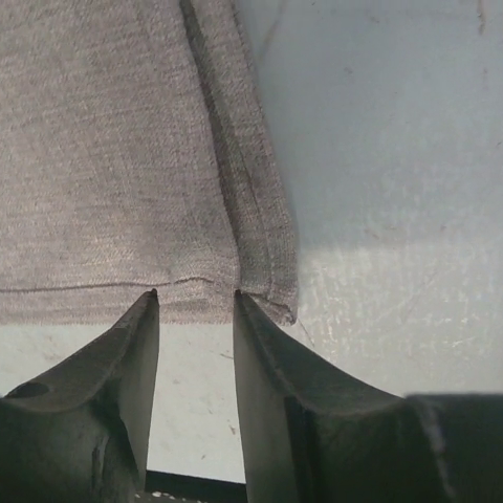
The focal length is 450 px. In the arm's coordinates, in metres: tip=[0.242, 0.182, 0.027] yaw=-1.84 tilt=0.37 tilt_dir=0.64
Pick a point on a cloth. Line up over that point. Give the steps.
Cloth: at (15, 170)
Spot straight below the gripper: (204, 281)
Gap right in the image ~ -0.068 m
Gap up in the image ~ 0.032 m
Image right, in the arm's axes = (cos(yaw), sin(yaw)) = (cos(-1.84), sin(-1.84)) = (-0.266, -0.964)
Image up, in the arm's axes = (-sin(yaw), cos(yaw)) = (0.964, -0.266)
Move = gap right * image right + gap up * image up = -0.068 * (-0.266, -0.964) + 0.032 * (0.964, -0.266) = (0.049, 0.057) m
Target = tip + move = (0.242, 0.182) + (0.049, 0.057) = (0.291, 0.239) m
Distance to move = sqrt(0.049**2 + 0.057**2) = 0.075 m
Lined up already (within 0.02 m)? 0.075 >= 0.02, so no
